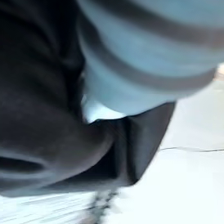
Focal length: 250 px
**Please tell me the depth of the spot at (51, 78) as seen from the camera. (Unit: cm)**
9.6

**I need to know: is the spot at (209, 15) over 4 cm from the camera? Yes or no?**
Yes.

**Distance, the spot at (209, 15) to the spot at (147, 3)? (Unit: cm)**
1.7

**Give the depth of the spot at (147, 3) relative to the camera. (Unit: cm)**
7.1

